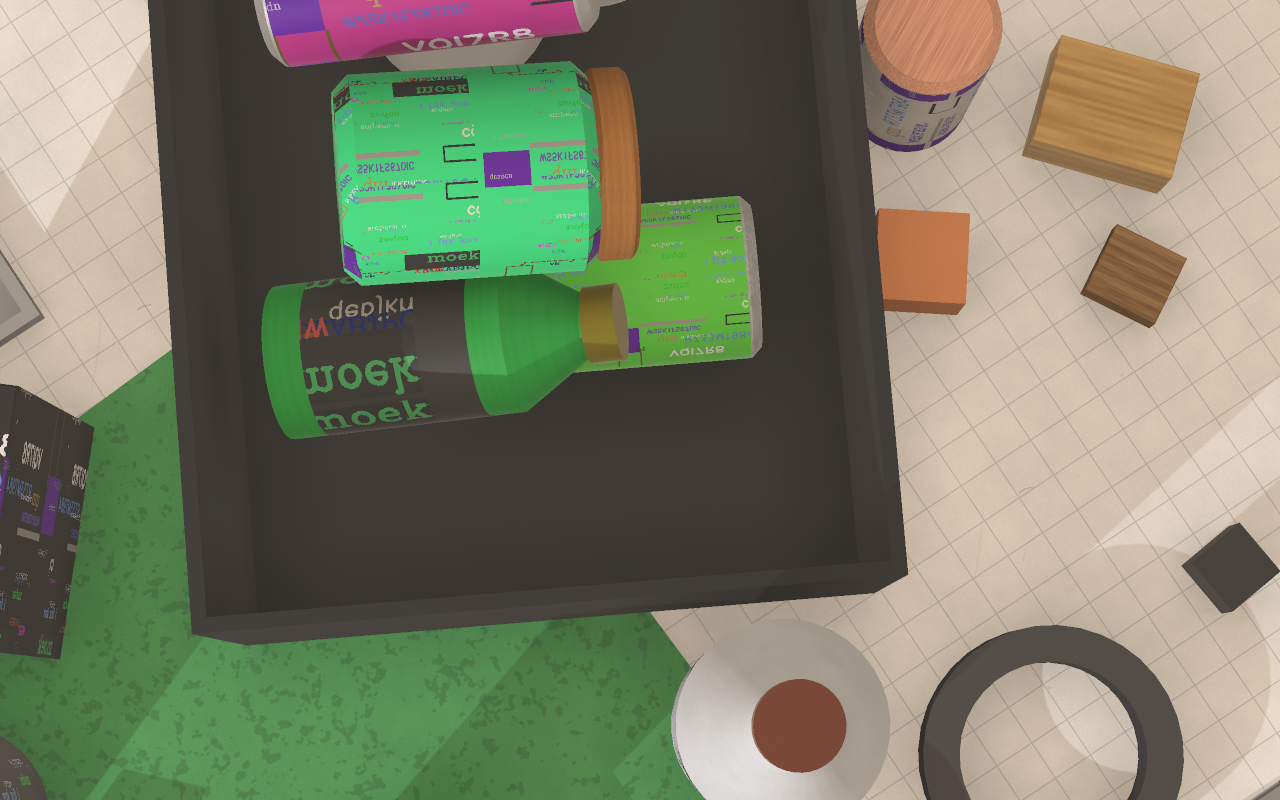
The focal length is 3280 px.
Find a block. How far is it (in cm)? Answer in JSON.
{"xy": [1111, 114], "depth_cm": 133.8}
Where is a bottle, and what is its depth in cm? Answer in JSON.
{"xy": [783, 718], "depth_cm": 105.1}
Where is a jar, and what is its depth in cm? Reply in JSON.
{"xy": [485, 171], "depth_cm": 119.4}
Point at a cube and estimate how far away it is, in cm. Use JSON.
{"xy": [923, 260], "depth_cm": 133.4}
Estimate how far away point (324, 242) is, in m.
1.367
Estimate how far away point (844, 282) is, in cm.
130.3
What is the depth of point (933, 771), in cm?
132.7
